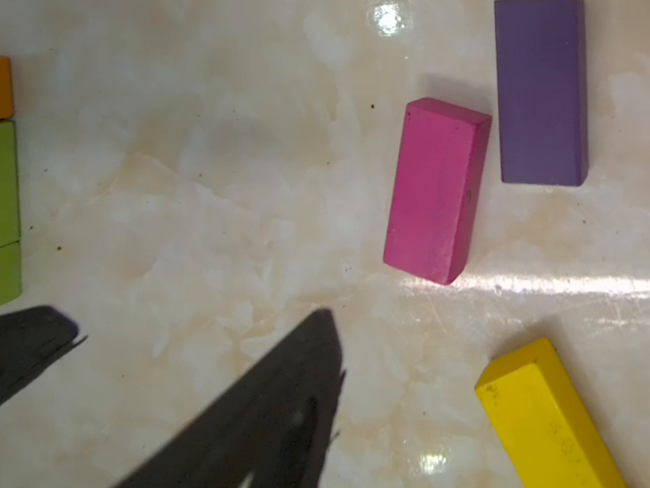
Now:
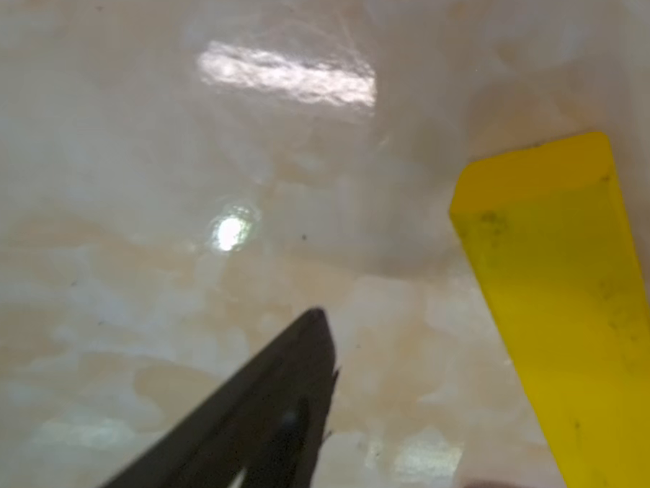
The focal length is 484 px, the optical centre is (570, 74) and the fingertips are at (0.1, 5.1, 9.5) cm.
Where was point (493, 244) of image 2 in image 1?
[495, 404]
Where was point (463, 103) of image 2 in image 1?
[482, 329]
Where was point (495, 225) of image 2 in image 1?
[493, 392]
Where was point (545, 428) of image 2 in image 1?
out of view
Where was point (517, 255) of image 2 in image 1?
[506, 410]
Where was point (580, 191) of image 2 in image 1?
[526, 369]
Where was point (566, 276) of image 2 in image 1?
[529, 421]
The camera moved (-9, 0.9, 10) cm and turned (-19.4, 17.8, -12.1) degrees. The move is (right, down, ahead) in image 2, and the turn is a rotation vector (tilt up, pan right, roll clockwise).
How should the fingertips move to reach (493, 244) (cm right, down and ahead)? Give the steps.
In image 1: (495, 404)
Lens distortion: small
With the camera's turn undone = (495, 404) rotated by (19.4, -17.8, 12.1) degrees = (301, 189)
Disparity in x = 301 - 493 = -192 px
Pixels from centre = 301 - 570 = -269 px
Depth = (focal length × move right - pixels from centre × move ahead) / disparity = (484 × (-9) - (-269) × 10) / (-192) = (-4356 - (-2690)) / (-192) = -1666 / (-192) = 8.7 cm
Right of the camera ≈ -1.4 cm
Down from the camera ≈ 2.9 cm
From the fingertips = (right, down, depth) - fingertips = (-1.4, 2.9, 8.7) - (0.1, 5.1, 9.5) = (-1.5, -2.2, -0.8) cm
Is that point where the fingertips would close? no
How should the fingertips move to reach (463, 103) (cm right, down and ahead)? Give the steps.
In image 1: (482, 329)
Lens distortion: small
With the camera's turn undone = (482, 329) rotated by (19.4, -17.8, 12.1) degrees = (294, 124)
Disparity in x = 294 - 463 = -169 px
Pixels from centre = 294 - 570 = -276 px
Depth = (focal length × move right - pixels from centre × move ahead) / disparity = (484 × (-9) - (-276) × 10) / (-169) = (-4356 - (-2760)) / (-169) = -1596 / (-169) = 9.4 cm
Right of the camera = (x - centre x) × depth / focal length = (463 - 570) × 9.4 / 484 = -2.1 cm
Down from the camera = (y - centre y) × depth / focal length = (103 - 74) × 9.4 / 484 = 0.6 cm
From the fingertips = (right, down, depth) - fingertips = (-2.1, 0.6, 9.4) - (0.1, 5.1, 9.5) = (-2.2, -4.5, -0.1) cm
Is that point where the fingertips would close? no
